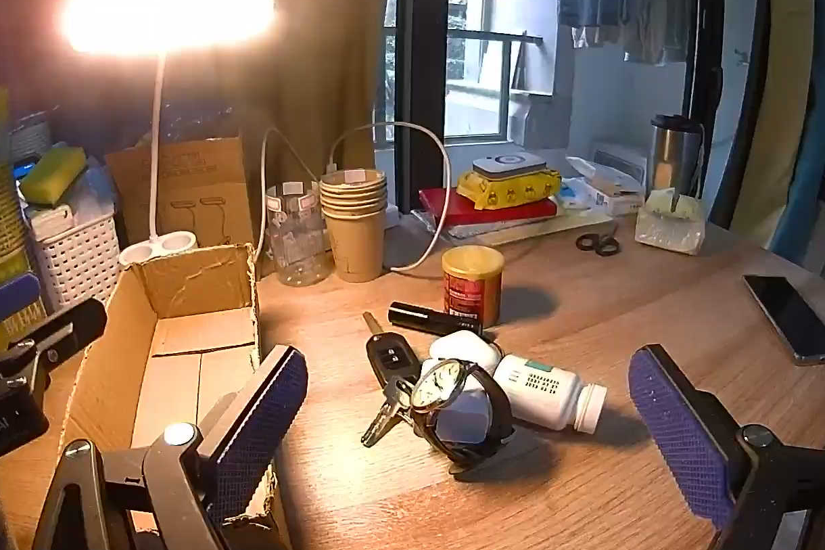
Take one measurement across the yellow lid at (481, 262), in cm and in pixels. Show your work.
True span ≈ 5.7 cm
Endpoints: (441, 262), (504, 262)
Span in pixels = 504 - 441 = 63 px
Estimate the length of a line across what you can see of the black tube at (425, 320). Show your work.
True span ≈ 9.3 cm
Endpoints: (387, 312), (485, 334)
Span in pixels = √((485 - 387)² + (334 - 312)²) = 100 px
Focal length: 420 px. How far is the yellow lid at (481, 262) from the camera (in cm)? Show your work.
Depth = focal length × true span / span in pixels = 420 × 5.7 / 63 = 38.0 cm
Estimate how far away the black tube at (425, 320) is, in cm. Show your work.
Depth = focal length × true span / span in pixels = 420 × 9.3 / 100 = 39.1 cm
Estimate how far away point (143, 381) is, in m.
0.251
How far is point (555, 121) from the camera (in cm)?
244.2
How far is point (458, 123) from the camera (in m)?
2.633
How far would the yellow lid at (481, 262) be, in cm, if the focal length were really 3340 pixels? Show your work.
Depth = focal length × true span / span in pixels = 3340 × 5.7 / 63 = 302.2 cm
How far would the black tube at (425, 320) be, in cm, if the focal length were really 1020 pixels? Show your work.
Depth = focal length × true span / span in pixels = 1020 × 9.3 / 100 = 94.9 cm
